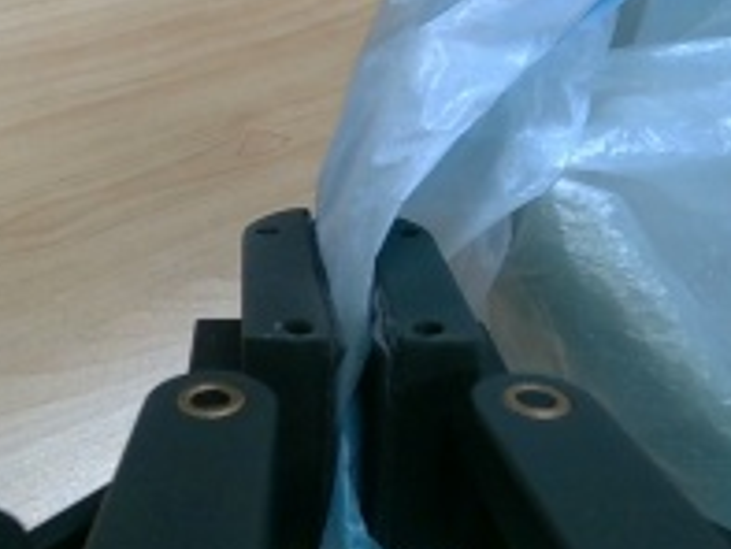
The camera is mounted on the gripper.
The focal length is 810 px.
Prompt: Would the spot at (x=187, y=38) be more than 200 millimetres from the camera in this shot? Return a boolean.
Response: True

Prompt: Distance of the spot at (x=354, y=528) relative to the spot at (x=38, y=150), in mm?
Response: Roughly 280 millimetres.

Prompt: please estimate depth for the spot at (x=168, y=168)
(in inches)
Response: Roughly 13.8 inches.

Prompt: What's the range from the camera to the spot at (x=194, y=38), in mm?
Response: Roughly 410 millimetres.

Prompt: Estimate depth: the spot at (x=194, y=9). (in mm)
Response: Roughly 424 millimetres.

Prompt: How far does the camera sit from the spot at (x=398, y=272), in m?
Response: Roughly 0.100 metres.

